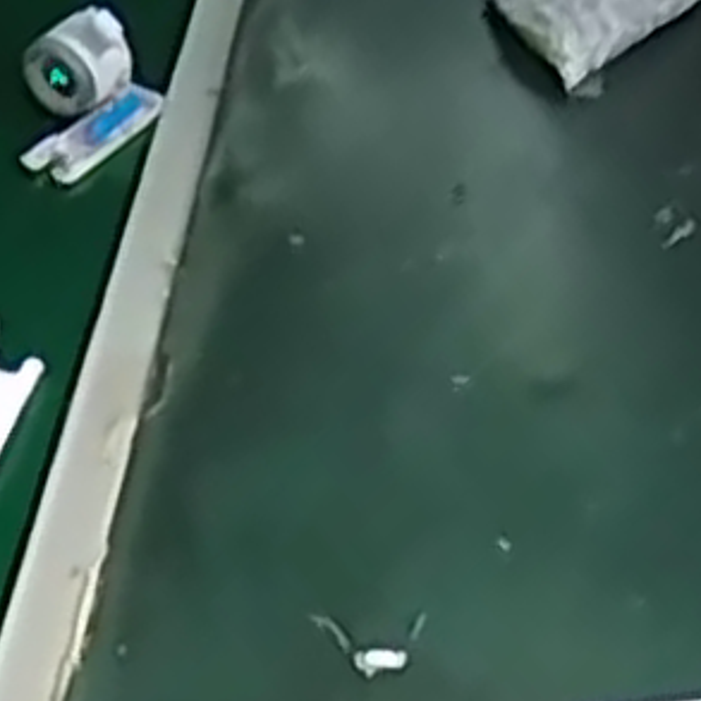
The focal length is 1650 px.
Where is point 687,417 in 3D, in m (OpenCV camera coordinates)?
(0.186, 0.037, 0.905)

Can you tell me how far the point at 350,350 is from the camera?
36.68 inches

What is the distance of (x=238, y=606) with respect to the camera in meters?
0.82

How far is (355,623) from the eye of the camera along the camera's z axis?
806 mm

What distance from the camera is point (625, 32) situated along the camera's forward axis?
3.665 ft

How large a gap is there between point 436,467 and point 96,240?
28.6 centimetres

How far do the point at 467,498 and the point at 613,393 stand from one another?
115 mm

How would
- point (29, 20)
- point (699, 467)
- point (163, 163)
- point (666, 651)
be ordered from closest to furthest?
point (666, 651), point (699, 467), point (163, 163), point (29, 20)

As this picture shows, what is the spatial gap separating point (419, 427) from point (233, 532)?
118 millimetres

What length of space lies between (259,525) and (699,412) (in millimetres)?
252

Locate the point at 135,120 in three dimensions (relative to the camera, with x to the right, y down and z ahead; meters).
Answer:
(-0.143, -0.153, 1.099)

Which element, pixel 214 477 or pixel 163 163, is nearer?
pixel 214 477

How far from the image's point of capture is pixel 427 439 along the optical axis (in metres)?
0.89

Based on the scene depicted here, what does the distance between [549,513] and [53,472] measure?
26.5 centimetres

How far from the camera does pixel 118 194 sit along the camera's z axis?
1.06 m

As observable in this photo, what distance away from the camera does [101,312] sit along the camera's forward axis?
0.97 metres

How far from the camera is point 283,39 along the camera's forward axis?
1163 millimetres

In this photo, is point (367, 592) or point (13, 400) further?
point (13, 400)

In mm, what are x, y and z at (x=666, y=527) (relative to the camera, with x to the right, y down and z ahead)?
(162, 91, 844)

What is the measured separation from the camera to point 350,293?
96.5 cm

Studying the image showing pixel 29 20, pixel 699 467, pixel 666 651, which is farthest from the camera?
pixel 29 20

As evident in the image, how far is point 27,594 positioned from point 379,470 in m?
0.19
